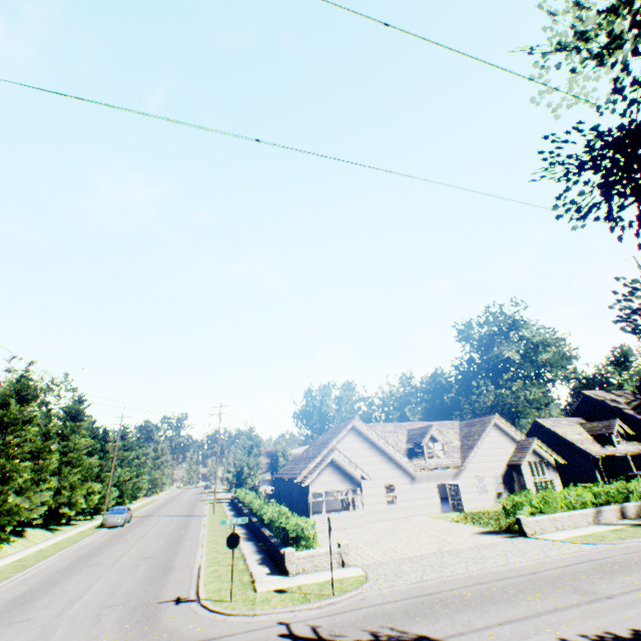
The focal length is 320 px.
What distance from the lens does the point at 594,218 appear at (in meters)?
7.05

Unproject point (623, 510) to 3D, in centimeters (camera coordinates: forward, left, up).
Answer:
(1983, -1874, -1174)

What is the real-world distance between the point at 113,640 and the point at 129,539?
19042mm

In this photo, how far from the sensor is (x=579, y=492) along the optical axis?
20.0m

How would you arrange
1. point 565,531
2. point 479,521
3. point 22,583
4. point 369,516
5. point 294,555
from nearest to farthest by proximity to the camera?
point 294,555, point 22,583, point 565,531, point 479,521, point 369,516

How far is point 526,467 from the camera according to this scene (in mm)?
29391

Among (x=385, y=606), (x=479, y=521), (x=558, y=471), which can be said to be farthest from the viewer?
(x=558, y=471)

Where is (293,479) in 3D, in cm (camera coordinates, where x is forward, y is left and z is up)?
(2483, 206, -1230)

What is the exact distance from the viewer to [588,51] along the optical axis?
22.6 feet

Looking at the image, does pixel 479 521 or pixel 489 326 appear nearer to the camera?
pixel 479 521

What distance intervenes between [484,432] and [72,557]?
3282 cm

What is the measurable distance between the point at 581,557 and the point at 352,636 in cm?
1126

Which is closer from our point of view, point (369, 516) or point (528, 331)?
point (369, 516)

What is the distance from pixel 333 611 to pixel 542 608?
6151 millimetres

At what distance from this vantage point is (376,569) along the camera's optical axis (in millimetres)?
13531

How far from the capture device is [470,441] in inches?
1211

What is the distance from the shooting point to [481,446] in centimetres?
3020

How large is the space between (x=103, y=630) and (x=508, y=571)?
1413 centimetres

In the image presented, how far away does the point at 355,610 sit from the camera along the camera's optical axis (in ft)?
32.8

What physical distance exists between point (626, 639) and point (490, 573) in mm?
5253

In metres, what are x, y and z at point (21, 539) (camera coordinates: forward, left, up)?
(24.23, 22.61, -16.55)

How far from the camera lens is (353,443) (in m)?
26.7

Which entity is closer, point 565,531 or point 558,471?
point 565,531
